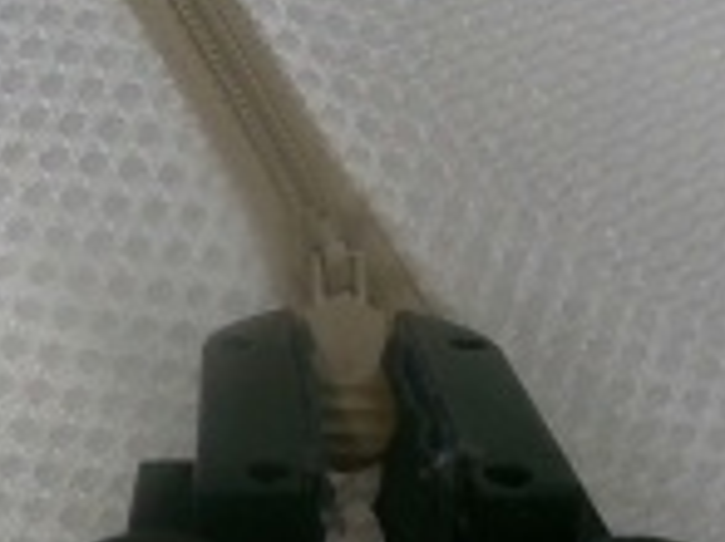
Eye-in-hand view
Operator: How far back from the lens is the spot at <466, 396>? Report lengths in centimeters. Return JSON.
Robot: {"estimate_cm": 8.8}
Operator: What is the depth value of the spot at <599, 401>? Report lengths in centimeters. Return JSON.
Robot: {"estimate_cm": 13.4}
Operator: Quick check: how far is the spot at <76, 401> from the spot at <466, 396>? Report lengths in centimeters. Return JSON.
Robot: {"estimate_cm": 4.1}
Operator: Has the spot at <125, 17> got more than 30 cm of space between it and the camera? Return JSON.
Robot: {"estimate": false}
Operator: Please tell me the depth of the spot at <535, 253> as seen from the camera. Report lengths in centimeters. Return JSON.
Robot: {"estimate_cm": 14.5}
